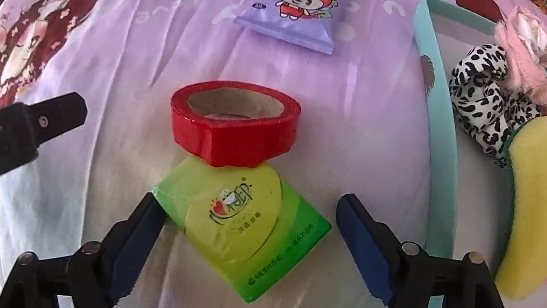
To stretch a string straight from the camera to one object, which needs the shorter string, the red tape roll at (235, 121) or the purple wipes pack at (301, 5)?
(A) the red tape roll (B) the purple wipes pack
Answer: (A) the red tape roll
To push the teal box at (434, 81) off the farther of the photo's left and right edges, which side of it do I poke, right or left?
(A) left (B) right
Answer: (B) right
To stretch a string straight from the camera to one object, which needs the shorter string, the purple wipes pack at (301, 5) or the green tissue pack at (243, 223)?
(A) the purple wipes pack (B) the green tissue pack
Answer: (B) the green tissue pack
